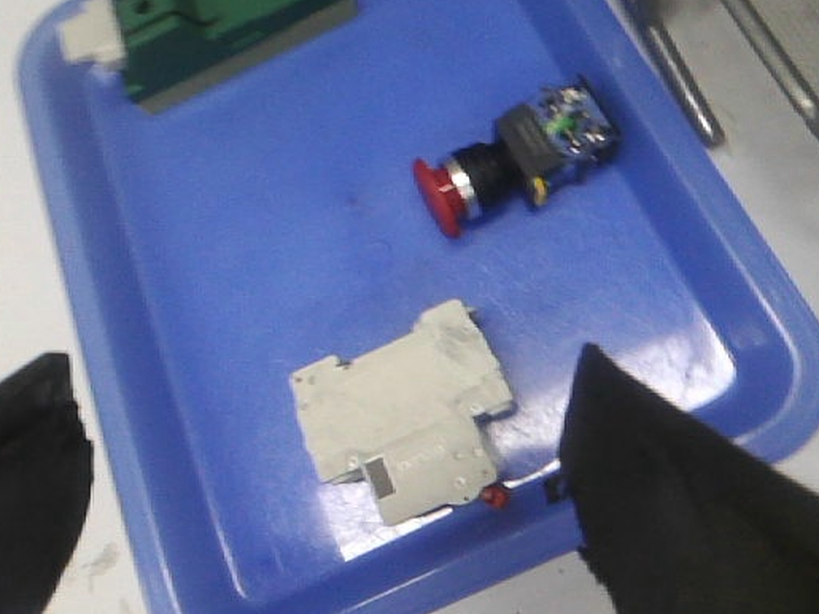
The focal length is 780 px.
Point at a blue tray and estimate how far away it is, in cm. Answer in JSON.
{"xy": [245, 231], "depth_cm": 36.6}
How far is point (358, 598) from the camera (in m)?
0.28
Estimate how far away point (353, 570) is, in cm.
30.4
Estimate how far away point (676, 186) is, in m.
0.29
